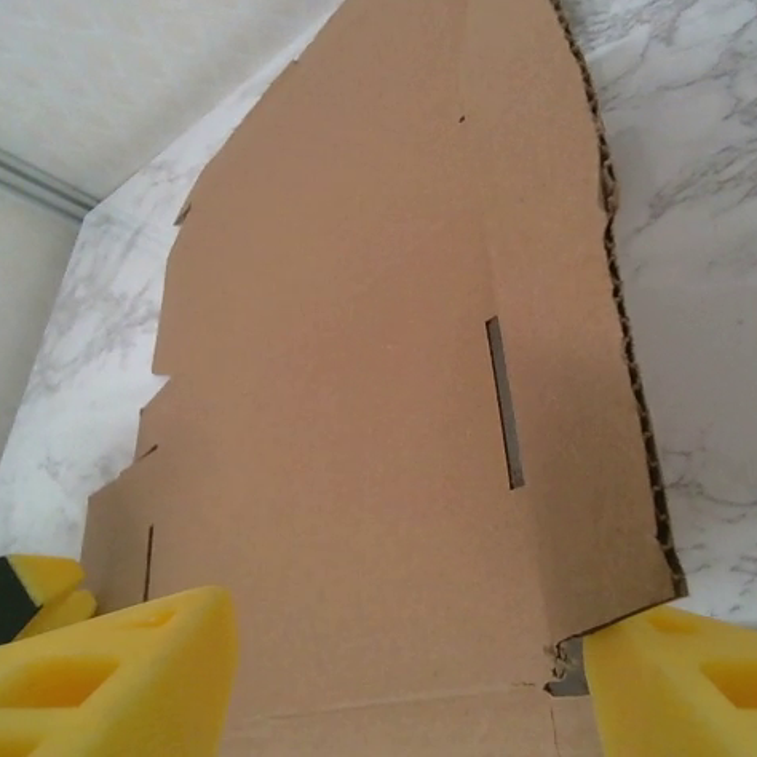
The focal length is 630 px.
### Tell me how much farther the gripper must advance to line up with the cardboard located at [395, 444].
141 millimeters

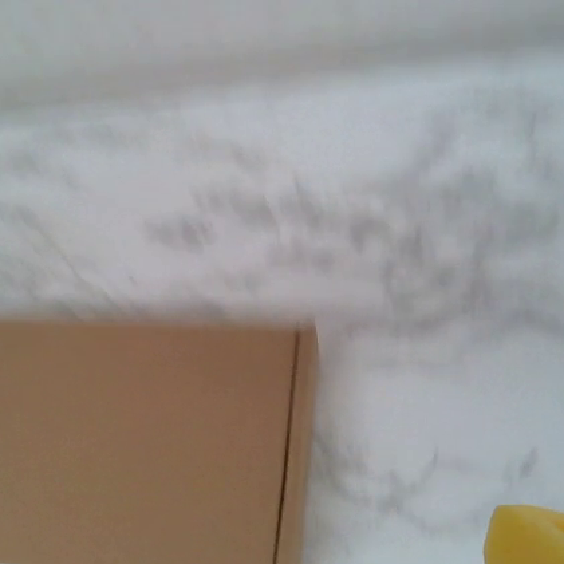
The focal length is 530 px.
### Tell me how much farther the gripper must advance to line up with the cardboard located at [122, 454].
185 millimeters

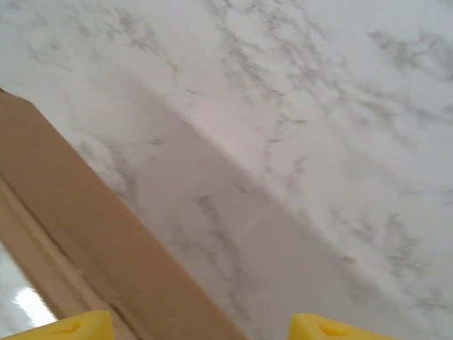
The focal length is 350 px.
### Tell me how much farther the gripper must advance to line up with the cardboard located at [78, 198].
92 millimeters

